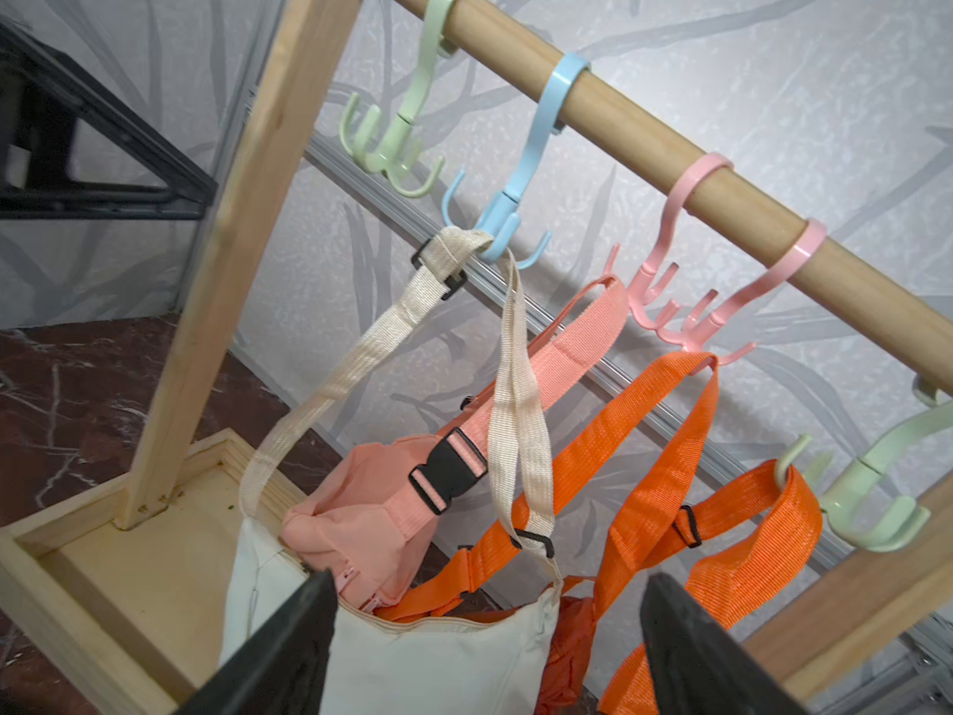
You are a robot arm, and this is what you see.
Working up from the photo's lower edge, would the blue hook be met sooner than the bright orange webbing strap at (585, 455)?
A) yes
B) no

B

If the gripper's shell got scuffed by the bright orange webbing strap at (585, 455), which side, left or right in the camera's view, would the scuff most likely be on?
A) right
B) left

A

